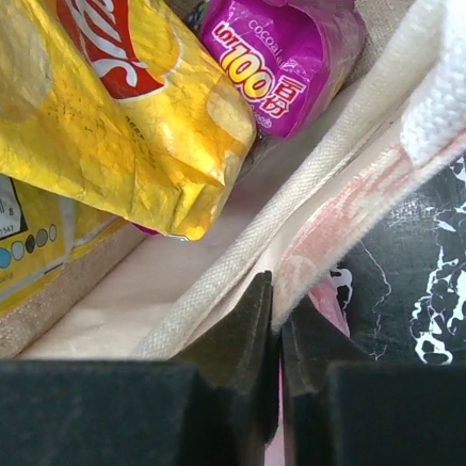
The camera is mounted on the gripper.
Suppose the yellow chips bag at x=25, y=65 gets bumped rightward in the photo. Does that move it toward the centre?
Yes.

Which half of the photo should I crop off to keep the part of the yellow chips bag at x=25, y=65, right or left?
Right.

